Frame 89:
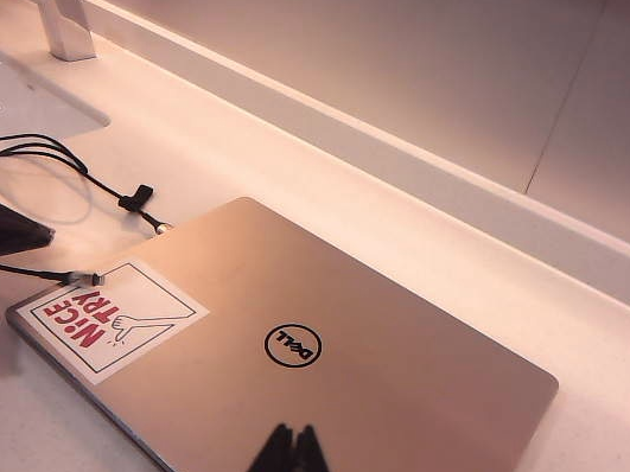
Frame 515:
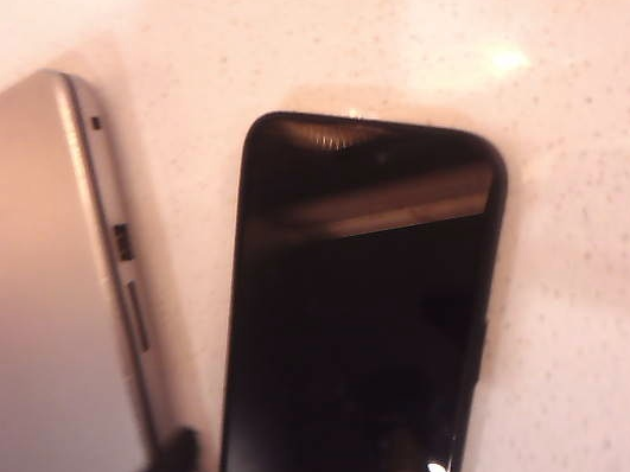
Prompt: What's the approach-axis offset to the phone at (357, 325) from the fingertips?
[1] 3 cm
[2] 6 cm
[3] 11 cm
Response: 2

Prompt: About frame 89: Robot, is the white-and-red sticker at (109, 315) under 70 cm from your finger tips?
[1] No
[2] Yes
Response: 2

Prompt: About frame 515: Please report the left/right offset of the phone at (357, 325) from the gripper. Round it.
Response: Right by 1 cm.

